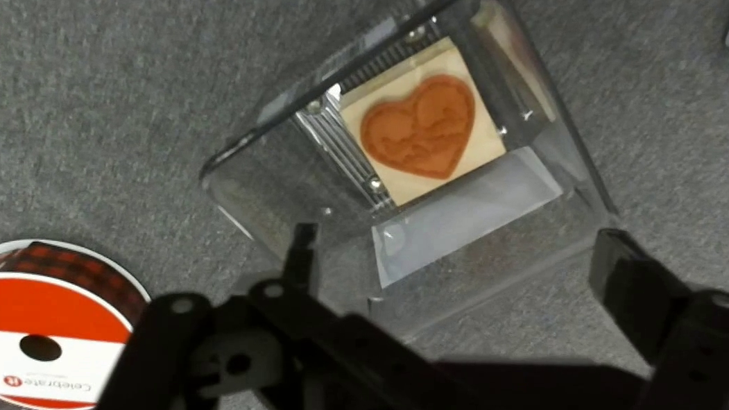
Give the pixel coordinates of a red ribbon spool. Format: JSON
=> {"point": [38, 341]}
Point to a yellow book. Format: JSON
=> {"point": null}
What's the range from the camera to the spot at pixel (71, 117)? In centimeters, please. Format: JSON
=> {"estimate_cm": 22.1}
